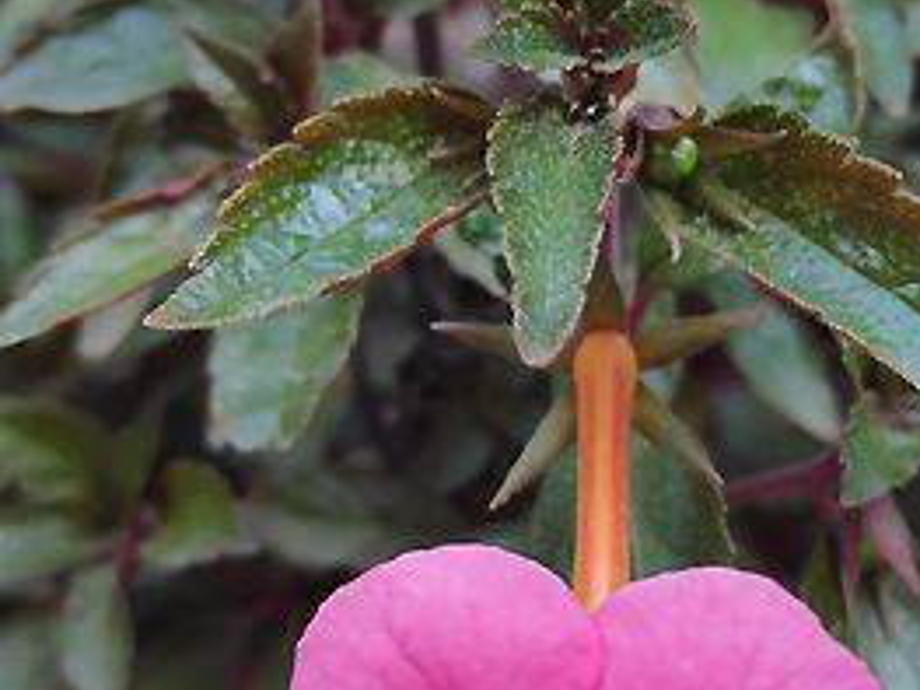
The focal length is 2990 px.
The orange corolla tube has a depth from the camera of 0.16 meters.
Along the camera's viewing axis, the green leaf at (879,274) is 0.16 meters out.
